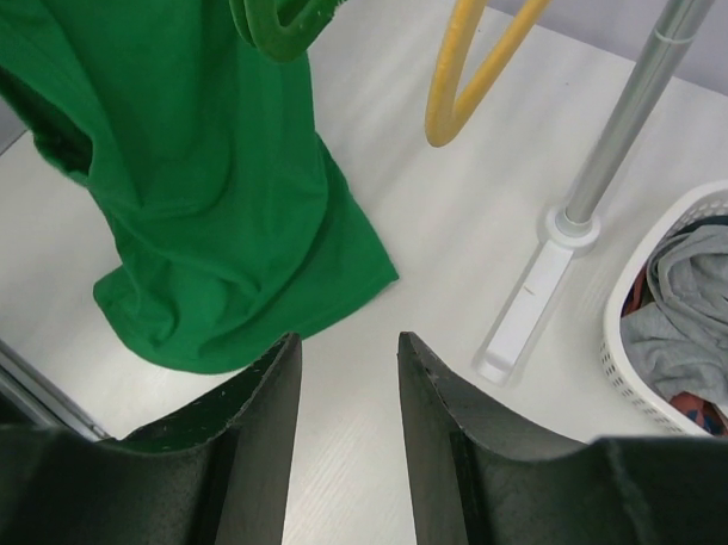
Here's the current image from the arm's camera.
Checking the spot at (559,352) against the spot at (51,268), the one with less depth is the spot at (559,352).
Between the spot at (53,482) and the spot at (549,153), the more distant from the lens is the spot at (549,153).
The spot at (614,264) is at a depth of 488 mm.
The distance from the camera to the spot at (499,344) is 446 mm.
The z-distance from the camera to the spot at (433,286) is 494 mm.
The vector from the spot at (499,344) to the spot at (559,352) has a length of 64 mm.
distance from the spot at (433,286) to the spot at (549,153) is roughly 217 mm
